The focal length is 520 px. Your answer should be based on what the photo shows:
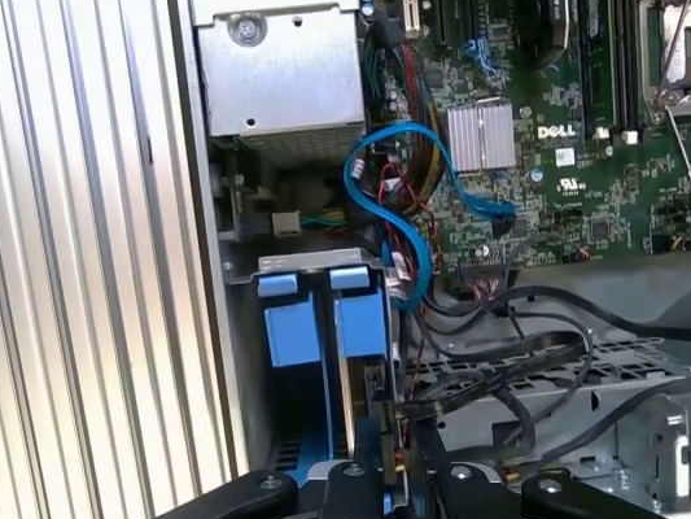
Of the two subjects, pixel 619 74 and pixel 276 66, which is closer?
pixel 276 66

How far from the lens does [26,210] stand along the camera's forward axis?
0.368 metres

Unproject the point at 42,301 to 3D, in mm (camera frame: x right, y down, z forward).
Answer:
(-220, 31, 372)

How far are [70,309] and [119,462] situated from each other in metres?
0.120

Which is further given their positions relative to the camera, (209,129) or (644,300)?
(644,300)

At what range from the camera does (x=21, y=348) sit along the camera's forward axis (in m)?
0.373

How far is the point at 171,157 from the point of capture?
1.224 ft

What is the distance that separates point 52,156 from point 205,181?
22.8cm

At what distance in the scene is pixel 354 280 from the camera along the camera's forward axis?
0.715 feet

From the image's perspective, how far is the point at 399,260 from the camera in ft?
0.992

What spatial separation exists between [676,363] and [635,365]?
22 mm

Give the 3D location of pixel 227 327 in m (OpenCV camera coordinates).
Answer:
(-0.048, 0.028, 0.208)

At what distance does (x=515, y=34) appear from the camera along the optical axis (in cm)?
34.9

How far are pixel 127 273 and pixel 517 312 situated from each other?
286 mm

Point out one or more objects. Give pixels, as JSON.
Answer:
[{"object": "blue data cable", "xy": [411, 234]}, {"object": "black disk wire connector", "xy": [421, 408]}]

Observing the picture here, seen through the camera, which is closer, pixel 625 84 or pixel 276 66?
pixel 276 66

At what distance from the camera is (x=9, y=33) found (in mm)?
362

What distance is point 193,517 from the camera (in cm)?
8.7
